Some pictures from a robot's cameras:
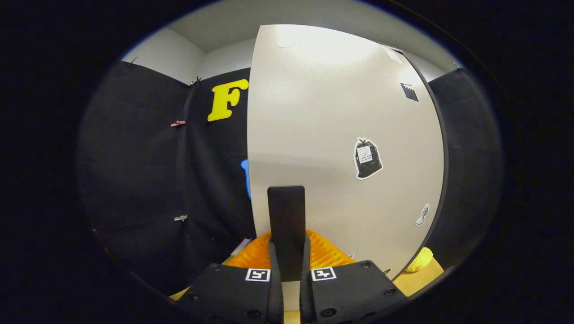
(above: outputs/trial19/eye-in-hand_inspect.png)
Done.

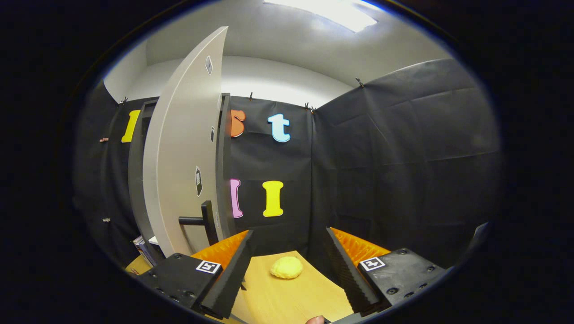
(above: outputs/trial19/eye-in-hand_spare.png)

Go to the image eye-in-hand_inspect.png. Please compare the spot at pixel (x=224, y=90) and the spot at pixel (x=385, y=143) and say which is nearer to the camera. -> The spot at pixel (x=385, y=143).
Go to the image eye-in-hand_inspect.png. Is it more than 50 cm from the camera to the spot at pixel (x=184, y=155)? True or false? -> True.
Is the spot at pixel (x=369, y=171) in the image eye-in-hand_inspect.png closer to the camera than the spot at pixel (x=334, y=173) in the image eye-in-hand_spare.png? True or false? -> True.
